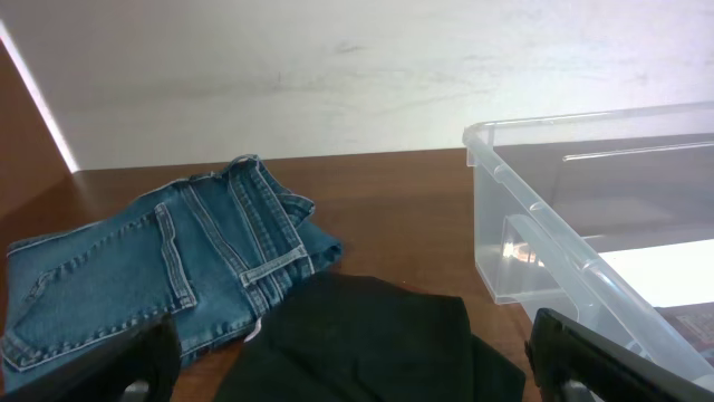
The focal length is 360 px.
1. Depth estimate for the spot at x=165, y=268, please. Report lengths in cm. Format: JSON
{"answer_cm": 32.1}
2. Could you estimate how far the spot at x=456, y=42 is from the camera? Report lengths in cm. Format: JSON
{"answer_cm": 53.7}
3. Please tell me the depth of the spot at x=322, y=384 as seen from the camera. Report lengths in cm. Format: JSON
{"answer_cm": 22.1}
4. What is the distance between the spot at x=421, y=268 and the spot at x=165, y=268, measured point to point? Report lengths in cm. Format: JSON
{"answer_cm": 23.9}
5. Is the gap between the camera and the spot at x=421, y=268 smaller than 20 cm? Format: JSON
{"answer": false}
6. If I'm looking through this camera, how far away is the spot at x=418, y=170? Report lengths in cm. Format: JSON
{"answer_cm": 55.8}
